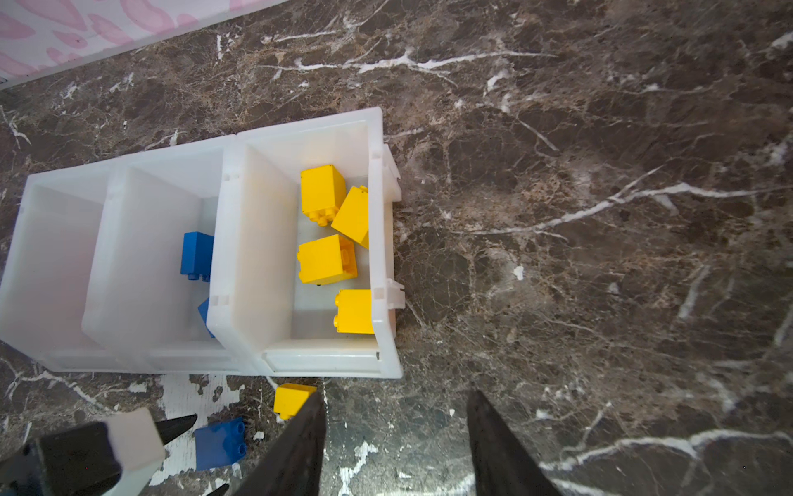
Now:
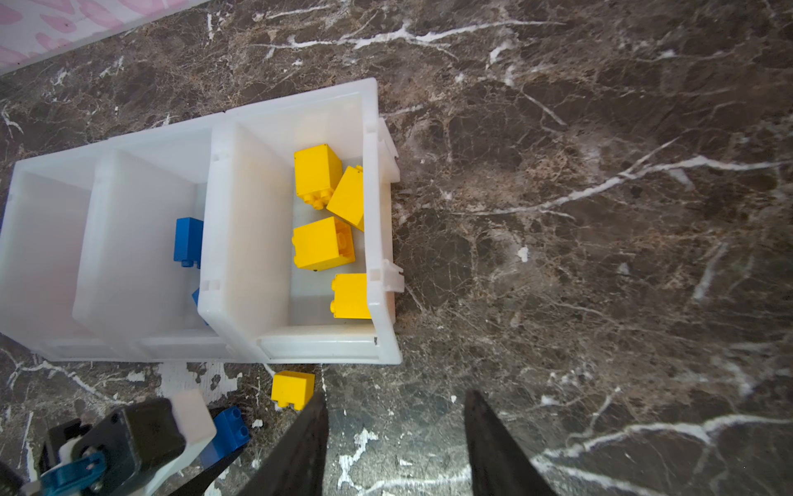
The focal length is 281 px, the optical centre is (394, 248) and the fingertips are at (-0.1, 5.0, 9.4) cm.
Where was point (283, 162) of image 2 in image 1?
[289, 180]
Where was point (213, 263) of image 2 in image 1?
[222, 279]
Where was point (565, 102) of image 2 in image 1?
[558, 129]
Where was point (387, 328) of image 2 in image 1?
[389, 343]
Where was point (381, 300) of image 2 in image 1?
[384, 317]
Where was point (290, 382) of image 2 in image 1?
[292, 394]
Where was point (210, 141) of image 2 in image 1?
[221, 162]
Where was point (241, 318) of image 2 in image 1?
[248, 331]
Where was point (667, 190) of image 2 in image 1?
[653, 214]
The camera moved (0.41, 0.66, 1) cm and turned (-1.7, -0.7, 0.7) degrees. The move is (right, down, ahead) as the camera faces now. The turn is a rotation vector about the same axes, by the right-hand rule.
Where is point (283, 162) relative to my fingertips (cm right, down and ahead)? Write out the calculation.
Match in image 1: (289, 180)
Lens distortion: small, but non-square pixels can throw off triangulation
Depth by eye ~ 26.3 cm
Right of the camera ~ -10.4 cm
Down from the camera ~ -7.6 cm
From the fingertips = (right, down, depth) - fingertips = (-10.4, -7.6, 26.3) - (-0.1, 5.0, 9.4) = (-10.3, -12.6, 16.9) cm
Between the fingers? no
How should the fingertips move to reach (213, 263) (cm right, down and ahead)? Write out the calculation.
Match in image 1: (222, 279)
Lens distortion: small
Without the rotation = (222, 279) rotated by (1.7, 0.7, -0.7) degrees = (228, 272)
Shift in x = 228 - 213 = 15 px
Pixels from centre = 228 - 394 = -166 px
Depth = (focal length * move right - pixels from centre * move ahead) / shift = (281 * 0.41 - (-166) * 1) / 15 = (115.21 - (-166)) / 15 = 281.21 / 15 = 18.7 cm
Right of the camera = (x - centre x) * depth / focal length = (213 - 394) * 18.7 / 281 = -12.0 cm
Down from the camera = (y - centre y) * depth / focal length = (263 - 248) * 18.7 / 281 = 1.0 cm
From the fingertips = (right, down, depth) - fingertips = (-12.0, 1.0, 18.7) - (-0.1, 5.0, 9.4) = (-11.9, -4.0, 9.3) cm
Between the fingers? no
